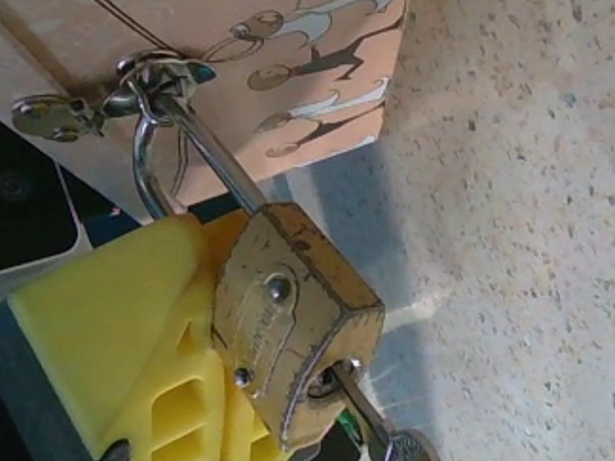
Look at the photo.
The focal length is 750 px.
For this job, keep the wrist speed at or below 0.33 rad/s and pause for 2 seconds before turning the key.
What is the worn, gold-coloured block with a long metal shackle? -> A padlock
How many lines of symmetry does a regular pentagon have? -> A regular pentagon has five lines of symmetry.
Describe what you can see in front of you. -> A worn brass padlock hangs by its long shackle from a metal clasp on a pinkish box decorated with pictures of dark and pale figures. A yellow, ribbed piece is beside the lock at the lower left. Behind them is a pale, speckled surface with shadows across it.
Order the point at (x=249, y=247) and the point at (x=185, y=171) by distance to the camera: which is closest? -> point at (x=249, y=247)
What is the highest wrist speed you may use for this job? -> The highest wrist speed allowed is 0.33 rad/s.
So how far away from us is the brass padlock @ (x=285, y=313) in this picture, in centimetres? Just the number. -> 11.2
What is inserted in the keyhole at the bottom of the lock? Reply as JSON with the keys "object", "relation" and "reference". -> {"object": "key", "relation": "in", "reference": "keyhole of the lock"}
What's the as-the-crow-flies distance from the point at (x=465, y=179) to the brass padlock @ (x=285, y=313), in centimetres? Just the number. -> 11.0
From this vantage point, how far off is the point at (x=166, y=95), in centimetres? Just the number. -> 14.5
